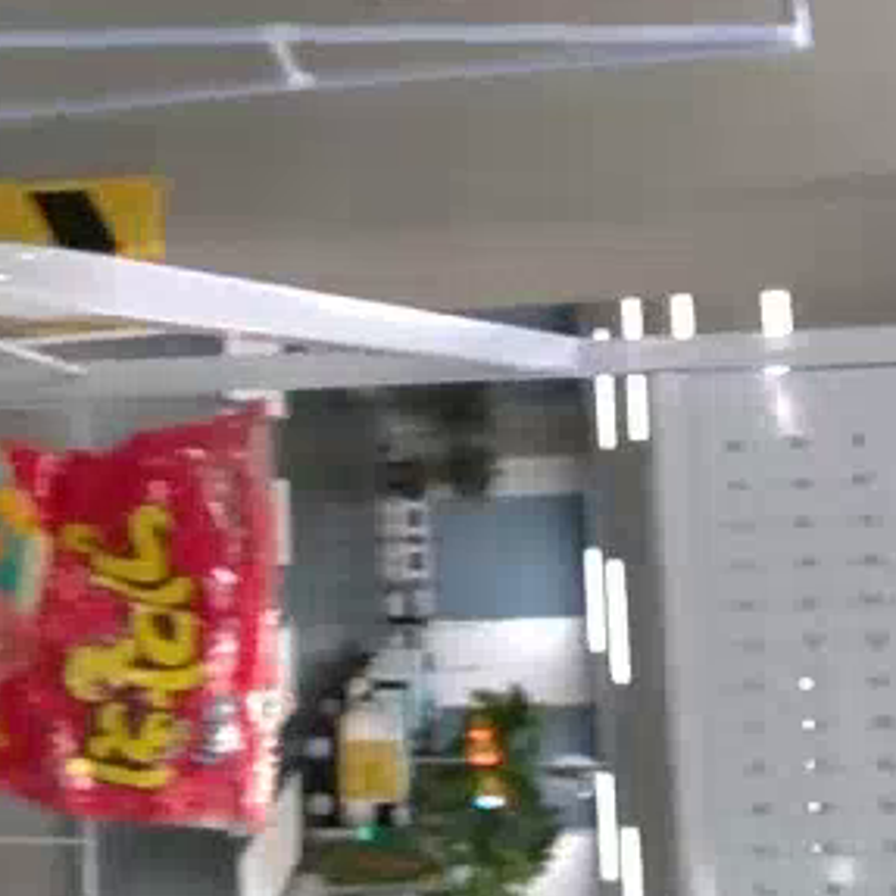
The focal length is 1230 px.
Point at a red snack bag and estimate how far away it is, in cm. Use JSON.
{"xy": [138, 716], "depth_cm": 45.7}
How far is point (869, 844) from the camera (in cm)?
48.2
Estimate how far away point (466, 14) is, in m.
1.588
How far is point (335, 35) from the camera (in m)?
1.302
